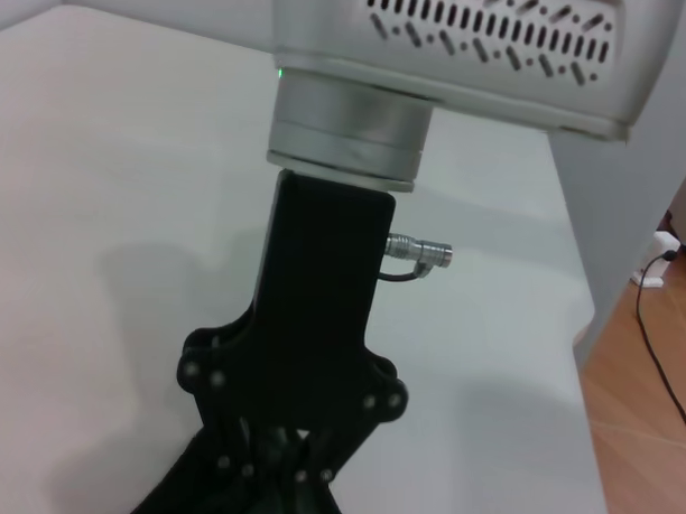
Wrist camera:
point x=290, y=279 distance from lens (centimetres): 24
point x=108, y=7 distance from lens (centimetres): 82
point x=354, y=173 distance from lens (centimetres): 23
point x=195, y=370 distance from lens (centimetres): 25
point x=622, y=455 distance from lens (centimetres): 140
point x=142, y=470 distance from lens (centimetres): 31
